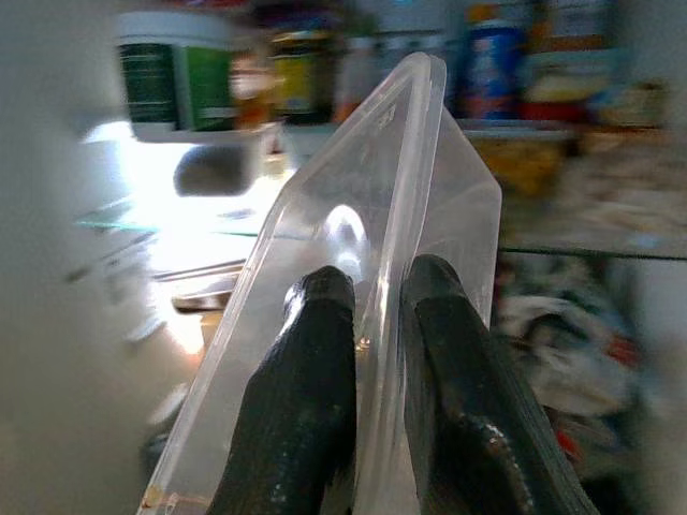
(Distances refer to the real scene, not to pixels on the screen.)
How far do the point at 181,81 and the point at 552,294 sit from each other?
369 millimetres

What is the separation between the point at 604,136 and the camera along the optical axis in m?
0.369

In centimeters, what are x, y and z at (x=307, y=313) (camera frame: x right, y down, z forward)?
(-0.6, 1.1, 7.2)

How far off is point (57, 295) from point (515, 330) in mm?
388

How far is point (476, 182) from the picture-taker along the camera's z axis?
15.1 cm

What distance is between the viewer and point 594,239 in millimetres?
276

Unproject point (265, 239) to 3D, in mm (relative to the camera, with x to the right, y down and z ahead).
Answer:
(-33, -4, 188)

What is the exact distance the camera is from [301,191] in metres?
0.185

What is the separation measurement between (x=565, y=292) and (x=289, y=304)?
1.280ft

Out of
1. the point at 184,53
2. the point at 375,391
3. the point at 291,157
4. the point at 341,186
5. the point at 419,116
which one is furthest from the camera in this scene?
the point at 291,157

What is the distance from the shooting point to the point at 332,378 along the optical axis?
0.062 m

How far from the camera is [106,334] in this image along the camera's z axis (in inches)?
15.28

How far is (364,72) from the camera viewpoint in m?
0.440

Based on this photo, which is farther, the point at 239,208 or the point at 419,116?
the point at 239,208

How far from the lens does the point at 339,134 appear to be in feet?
0.550

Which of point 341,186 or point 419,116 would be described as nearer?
point 419,116

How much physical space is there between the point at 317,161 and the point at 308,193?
14 millimetres

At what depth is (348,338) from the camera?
0.069 m

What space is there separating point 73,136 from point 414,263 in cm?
34.5

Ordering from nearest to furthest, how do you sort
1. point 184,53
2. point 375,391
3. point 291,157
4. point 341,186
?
1. point 375,391
2. point 341,186
3. point 184,53
4. point 291,157

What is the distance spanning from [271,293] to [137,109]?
25.1cm

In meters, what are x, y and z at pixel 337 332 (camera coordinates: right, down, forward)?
(-0.001, 0.013, 0.068)

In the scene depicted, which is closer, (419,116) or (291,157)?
(419,116)
